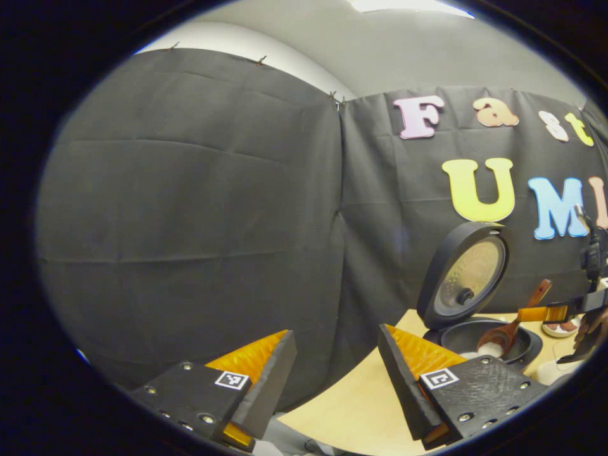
Question: closest to cam between pixel column 296, row 272 and pixel column 199, row 334?
Answer: Pixel column 199, row 334

Question: Tell me how much more distant pixel column 350, row 144 is than pixel column 468, row 308. Write numbers in words.
Answer: Thirty-one inches

Question: I'd like the distance from the camera to pixel column 453, row 259. Write numbers in words.
Answer: Eleven inches

Question: What is the direct line distance between pixel column 453, row 259 and pixel column 468, row 308? Write numbers in words.
Answer: Nine inches

Question: Please compute the straight-line distance between pixel column 350, row 144 and pixel column 249, row 173. Write numbers in words.
Answer: Twenty-seven inches

Question: How much distance separates the camera from pixel column 249, row 173? Write numbers in words.
Answer: Thirty inches

Question: distance from camera to pixel column 249, row 261? Write numbers in words.
Answer: Twenty-nine inches

